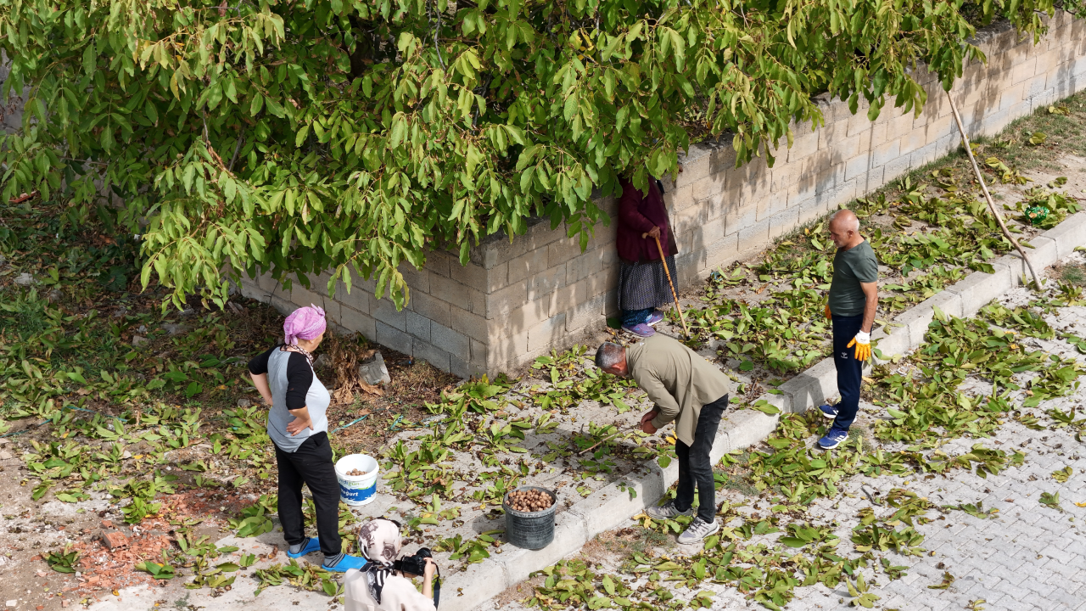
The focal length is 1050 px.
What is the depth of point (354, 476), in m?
7.121
